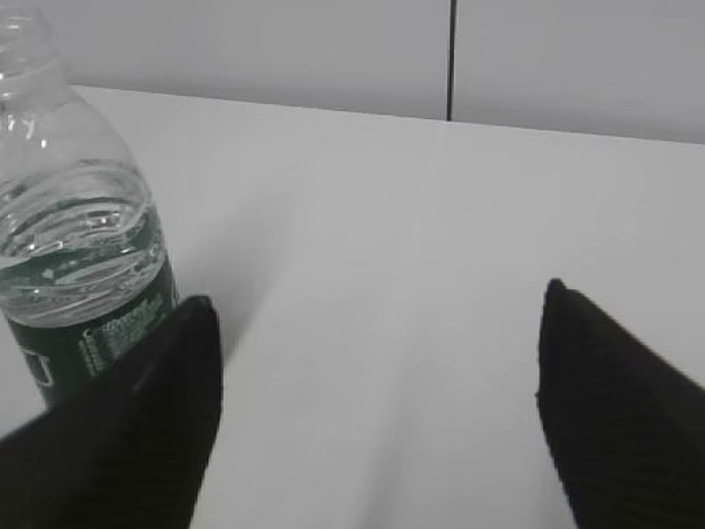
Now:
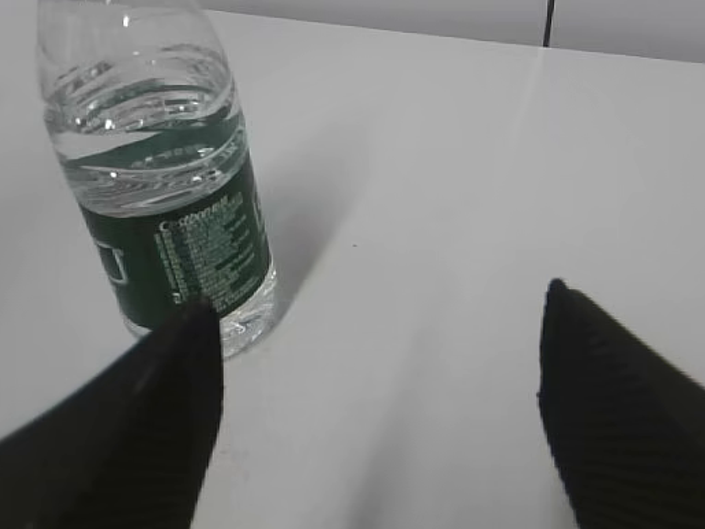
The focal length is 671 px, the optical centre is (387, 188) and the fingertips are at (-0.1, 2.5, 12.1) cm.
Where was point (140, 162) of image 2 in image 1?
[64, 276]
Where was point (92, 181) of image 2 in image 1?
[18, 295]
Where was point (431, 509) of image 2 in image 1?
out of view
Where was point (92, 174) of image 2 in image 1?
[17, 291]
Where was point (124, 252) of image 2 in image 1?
[49, 359]
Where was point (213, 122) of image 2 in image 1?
[135, 233]
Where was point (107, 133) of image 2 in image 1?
[31, 252]
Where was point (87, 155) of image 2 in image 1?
[11, 266]
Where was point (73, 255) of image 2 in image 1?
out of view
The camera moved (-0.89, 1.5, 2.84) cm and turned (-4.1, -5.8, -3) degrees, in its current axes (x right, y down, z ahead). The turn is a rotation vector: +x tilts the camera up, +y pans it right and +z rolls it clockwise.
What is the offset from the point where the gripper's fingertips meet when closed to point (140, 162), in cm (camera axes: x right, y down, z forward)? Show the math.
Same point in image 1: (64, 276)
Lens distortion: small
With the camera's turn undone = (64, 276) rotated by (4.1, 5.8, 3) degrees = (143, 210)
Shift in y = 210 − 162 = 48 px
Pixels from centre = 210 − 188 = 22 px
Depth = (focal length × move down − pixels from centre × move ahead) / shift = (671 × 1.5 − 22 × 2.84) / 48 = (1006.5 − 62.48) / 48 = 944.02 / 48 = 19.7 cm
Right of the camera = (x − centre x) × depth / focal length = (140 − 387) × 19.7 / 671 = -7.3 cm
Down from the camera = (y − centre y) × depth / focal length = (162 − 188) × 19.7 / 671 = -0.8 cm
Offset = (right, down, depth) − fingertips = (-7.3, -0.8, 19.7) − (-0.1, 2.5, 12.1) = (-7.2, -3.3, 7.6) cm
Between the fingers? no
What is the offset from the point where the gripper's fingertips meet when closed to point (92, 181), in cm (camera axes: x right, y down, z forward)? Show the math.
Same point in image 1: (18, 295)
Lens distortion: small
With the camera's turn undone = (18, 295) rotated by (4.1, 5.8, 3) degrees = (101, 226)
Shift in y = 226 − 181 = 45 px
Pixels from centre = 226 − 188 = 38 px
Depth = (focal length × move down − pixels from centre × move ahead) / shift = (671 × 1.5 − 38 × 2.84) / 45 = (1006.5 − 107.92) / 45 = 898.58 / 45 = 20.0 cm
Right of the camera = (x − centre x) × depth / focal length = (92 − 387) × 20.0 / 671 = -8.8 cm
Down from the camera = (y − centre y) × depth / focal length = (181 − 188) × 20.0 / 671 = -0.2 cm
Offset = (right, down, depth) − fingertips = (-8.8, -0.2, 20.0) − (-0.1, 2.5, 12.1) = (-8.7, -2.7, 7.9) cm
Between the fingers? no
